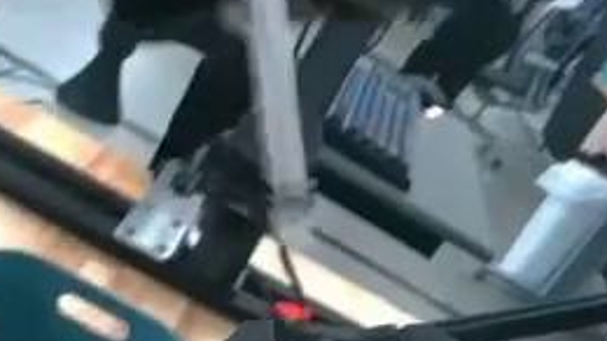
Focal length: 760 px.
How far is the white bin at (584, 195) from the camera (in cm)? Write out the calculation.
Real size ≈ 64.3 cm
Edges: (504, 274), (595, 171)
Apparent size = √((595 - 504)² + (274 - 171)²) = 137 px
Depth = focal length × real size / apparent size = 760 × 64.3 / 137 = 356.7 cm
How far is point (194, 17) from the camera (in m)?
0.270
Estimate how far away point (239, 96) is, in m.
0.922
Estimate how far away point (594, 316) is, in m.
0.612
